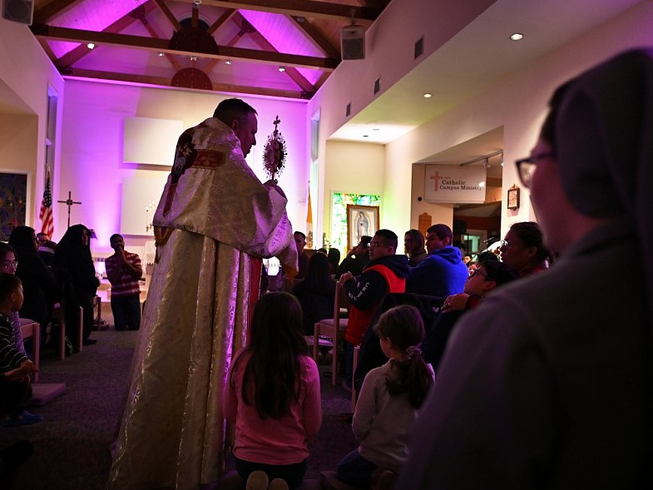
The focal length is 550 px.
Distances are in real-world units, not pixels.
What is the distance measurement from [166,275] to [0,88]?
27.7 ft

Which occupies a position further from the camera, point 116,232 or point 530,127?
point 116,232

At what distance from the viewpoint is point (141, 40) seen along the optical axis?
1113 centimetres

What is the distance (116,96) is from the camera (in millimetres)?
13281

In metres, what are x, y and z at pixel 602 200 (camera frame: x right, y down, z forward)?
(0.33, -0.05, 0.69)

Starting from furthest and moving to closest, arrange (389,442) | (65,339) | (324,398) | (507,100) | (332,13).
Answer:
1. (332,13)
2. (507,100)
3. (65,339)
4. (324,398)
5. (389,442)

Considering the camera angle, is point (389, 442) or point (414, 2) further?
point (414, 2)

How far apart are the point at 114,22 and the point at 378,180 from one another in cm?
727

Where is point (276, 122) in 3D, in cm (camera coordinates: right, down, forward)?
(-33, -81, 369)

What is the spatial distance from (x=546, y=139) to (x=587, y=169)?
0.10 metres

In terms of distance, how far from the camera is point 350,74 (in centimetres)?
1071

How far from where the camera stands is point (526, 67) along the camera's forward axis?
23.1ft

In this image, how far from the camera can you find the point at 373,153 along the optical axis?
40.0 feet

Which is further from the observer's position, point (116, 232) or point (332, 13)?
point (116, 232)

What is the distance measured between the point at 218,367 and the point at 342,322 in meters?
2.83

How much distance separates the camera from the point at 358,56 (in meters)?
9.38

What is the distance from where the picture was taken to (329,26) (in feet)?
38.0

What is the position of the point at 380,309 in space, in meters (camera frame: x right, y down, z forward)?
(0.36, 0.44, 3.77)

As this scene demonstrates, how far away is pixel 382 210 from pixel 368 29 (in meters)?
3.88

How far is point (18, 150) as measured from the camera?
10.8 meters

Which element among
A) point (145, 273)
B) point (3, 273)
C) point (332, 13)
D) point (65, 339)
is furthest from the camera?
point (145, 273)

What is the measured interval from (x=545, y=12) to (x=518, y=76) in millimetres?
1676

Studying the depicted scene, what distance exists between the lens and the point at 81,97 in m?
13.0
